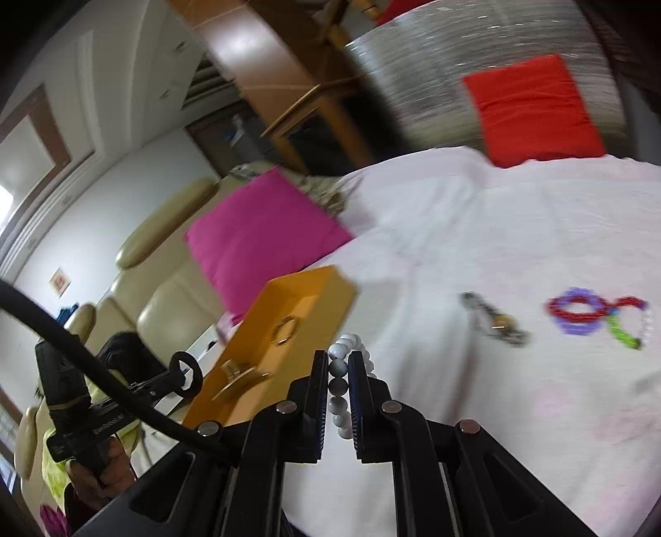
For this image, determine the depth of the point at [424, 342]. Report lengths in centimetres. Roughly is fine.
Approximately 28 centimetres.
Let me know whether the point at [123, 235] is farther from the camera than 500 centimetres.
No.
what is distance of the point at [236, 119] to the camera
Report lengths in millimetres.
Approximately 3423 millimetres.
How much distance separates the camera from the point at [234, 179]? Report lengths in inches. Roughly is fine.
Approximately 38 inches.
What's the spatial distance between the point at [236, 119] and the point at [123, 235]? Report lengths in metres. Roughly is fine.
Approximately 2.68 metres.
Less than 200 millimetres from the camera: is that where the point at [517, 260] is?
No.
